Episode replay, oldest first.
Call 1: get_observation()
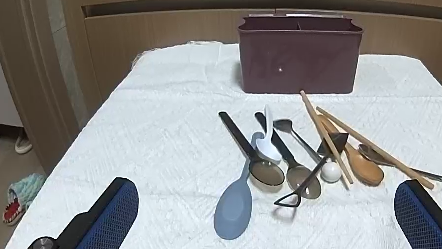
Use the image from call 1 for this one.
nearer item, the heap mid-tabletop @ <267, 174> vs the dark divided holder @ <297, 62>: heap mid-tabletop
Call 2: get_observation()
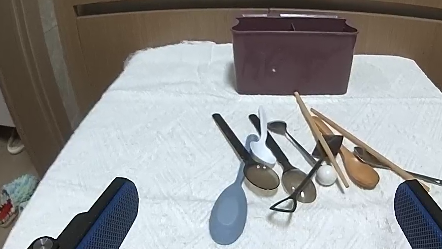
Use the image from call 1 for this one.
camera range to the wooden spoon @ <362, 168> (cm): 32.0
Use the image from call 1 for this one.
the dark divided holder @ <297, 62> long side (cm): 18.2
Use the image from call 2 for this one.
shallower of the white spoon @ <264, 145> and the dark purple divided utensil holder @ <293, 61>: white spoon
